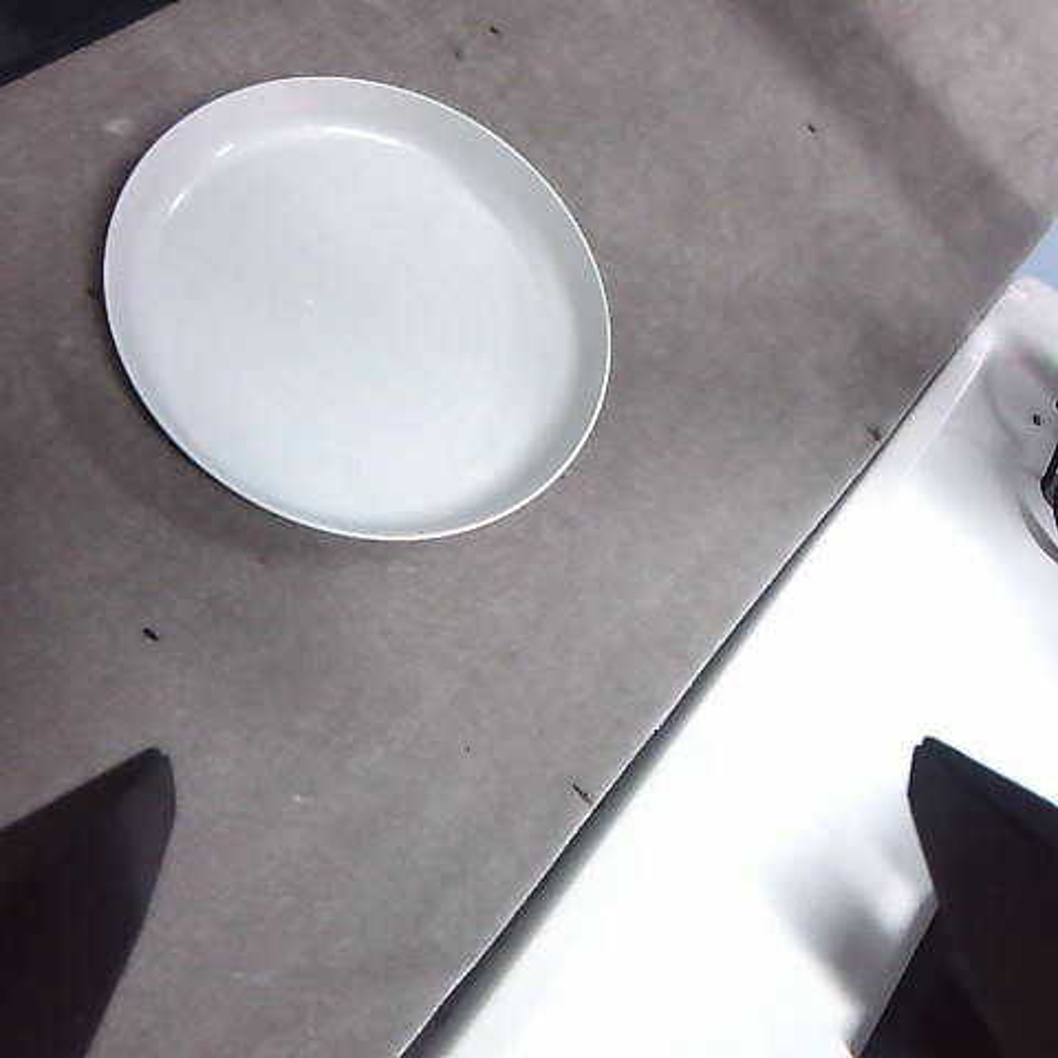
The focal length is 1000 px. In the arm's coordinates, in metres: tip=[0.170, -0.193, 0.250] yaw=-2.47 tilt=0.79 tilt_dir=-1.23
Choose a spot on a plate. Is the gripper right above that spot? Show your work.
Plate: at (355, 300)
Spot straight below the gripper: (333, 872)
Error right in the picture: about -0.009 m, ignoring height (the point only appears right of the landing spot because of the viewpoint)
Error up in the picture: about 0.206 m
Picture right, in the arm's axes = (cos(yaw), sin(yaw)) = (cos(-2.47), sin(-2.47)) = (-0.783, -0.622)
Picture up, in the arm's axes = (-sin(yaw), cos(yaw)) = (0.622, -0.783)
Move = error right * picture right + error up * picture up = -0.009 * (-0.783, -0.622) + 0.206 * (0.622, -0.783) = (0.135, -0.156) m
Target = tip + move = (0.170, -0.193) + (0.135, -0.156) = (0.305, -0.349) m
Distance to move = sqrt(0.135^2 + (-0.156)^2) = 0.206 m
Lined up (within 0.02 m)? 0.206 >= 0.02, so no
